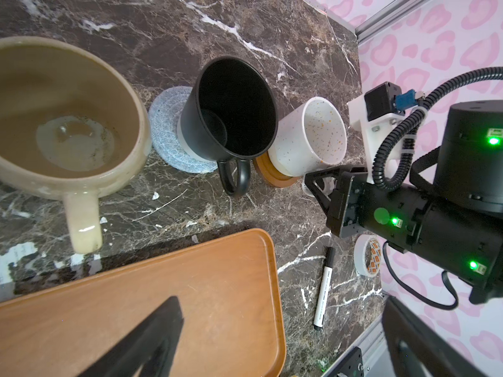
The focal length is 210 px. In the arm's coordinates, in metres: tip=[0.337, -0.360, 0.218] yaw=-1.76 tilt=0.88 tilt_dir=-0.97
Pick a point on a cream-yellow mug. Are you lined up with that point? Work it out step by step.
Cream-yellow mug: pixel (61, 111)
Spot straight below the gripper: (166, 252)
Error right in the image: about -0.095 m
Error up in the image: about 0.128 m
Image right, in the arm's axes = (cos(yaw), sin(yaw)) = (cos(-1.76), sin(-1.76)) = (-0.188, -0.982)
Image up, in the arm's axes = (-sin(yaw), cos(yaw)) = (0.982, -0.188)
Move = error right * image right + error up * image up = -0.095 * (-0.188, -0.982) + 0.128 * (0.982, -0.188) = (0.144, 0.069) m
Goal = tip + move = (0.337, -0.360) + (0.144, 0.069) = (0.481, -0.291) m
Length of the move = sqrt(0.144^2 + 0.069^2) = 0.160 m
Lined up (within 0.02 m)? 0.160 >= 0.02, so no
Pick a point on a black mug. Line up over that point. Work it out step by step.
Black mug: pixel (230, 111)
Spot straight below the gripper: (166, 252)
Error right in the image: about 0.057 m
Error up in the image: about 0.163 m
Image right, in the arm's axes = (cos(yaw), sin(yaw)) = (cos(-1.76), sin(-1.76)) = (-0.188, -0.982)
Image up, in the arm's axes = (-sin(yaw), cos(yaw)) = (0.982, -0.188)
Move = error right * image right + error up * image up = 0.057 * (-0.188, -0.982) + 0.163 * (0.982, -0.188) = (0.149, -0.087) m
Goal = tip + move = (0.337, -0.360) + (0.149, -0.087) = (0.486, -0.447) m
Length of the move = sqrt(0.149^2 + (-0.087)^2) = 0.173 m
Lined up before the move (within 0.02 m)? 0.173 >= 0.02, so no
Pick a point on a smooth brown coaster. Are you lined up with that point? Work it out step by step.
Smooth brown coaster: pixel (269, 173)
Spot straight below the gripper: (166, 252)
Error right in the image: about 0.142 m
Error up in the image: about 0.100 m
Image right, in the arm's axes = (cos(yaw), sin(yaw)) = (cos(-1.76), sin(-1.76)) = (-0.188, -0.982)
Image up, in the arm's axes = (-sin(yaw), cos(yaw)) = (0.982, -0.188)
Move = error right * image right + error up * image up = 0.142 * (-0.188, -0.982) + 0.100 * (0.982, -0.188) = (0.072, -0.158) m
Goal = tip + move = (0.337, -0.360) + (0.072, -0.158) = (0.409, -0.518) m
Length of the move = sqrt(0.072^2 + (-0.158)^2) = 0.174 m
Lined up (within 0.02 m)? 0.174 >= 0.02, so no
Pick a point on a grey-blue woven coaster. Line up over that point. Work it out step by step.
Grey-blue woven coaster: pixel (167, 130)
Spot straight below the gripper: (166, 252)
Error right in the image: about -0.006 m
Error up in the image: about 0.133 m
Image right, in the arm's axes = (cos(yaw), sin(yaw)) = (cos(-1.76), sin(-1.76)) = (-0.188, -0.982)
Image up, in the arm's axes = (-sin(yaw), cos(yaw)) = (0.982, -0.188)
Move = error right * image right + error up * image up = -0.006 * (-0.188, -0.982) + 0.133 * (0.982, -0.188) = (0.132, -0.019) m
Goal = tip + move = (0.337, -0.360) + (0.132, -0.019) = (0.469, -0.379) m
Length of the move = sqrt(0.132^2 + (-0.019)^2) = 0.133 m
Lined up before the move (within 0.02 m)? 0.133 >= 0.02, so no
